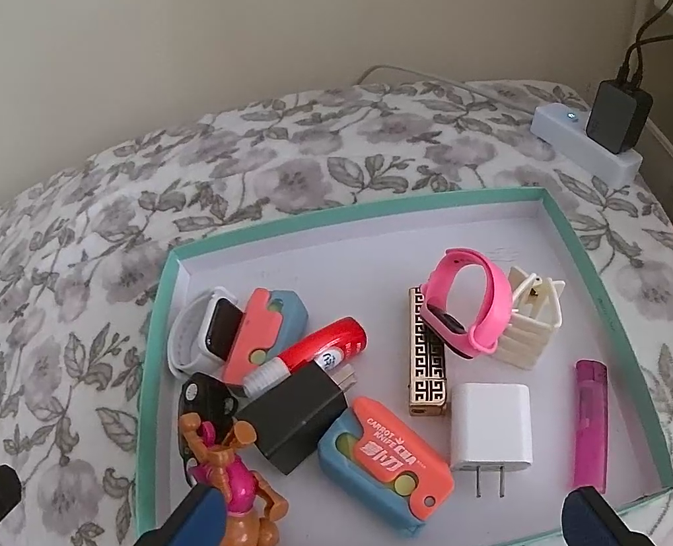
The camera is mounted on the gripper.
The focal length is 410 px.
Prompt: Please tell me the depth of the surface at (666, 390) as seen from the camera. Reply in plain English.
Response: The surface at (666, 390) has a depth from the camera of 195 mm.

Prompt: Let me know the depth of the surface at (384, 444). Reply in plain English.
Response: Measured from the camera, the surface at (384, 444) is 189 mm away.

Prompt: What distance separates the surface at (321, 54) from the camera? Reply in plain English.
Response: The distance from the camera to the surface at (321, 54) is 504 mm.

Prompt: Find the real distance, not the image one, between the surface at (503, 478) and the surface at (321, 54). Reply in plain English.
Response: The distance from the surface at (503, 478) to the surface at (321, 54) is 535 mm.

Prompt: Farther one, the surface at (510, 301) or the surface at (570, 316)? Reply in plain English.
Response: Of the surface at (510, 301) and the surface at (570, 316), the more distant from the viewpoint is the surface at (570, 316).

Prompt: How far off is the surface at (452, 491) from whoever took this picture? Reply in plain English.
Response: The scene depth at the surface at (452, 491) is 186 mm.

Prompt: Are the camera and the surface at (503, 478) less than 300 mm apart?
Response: Yep.

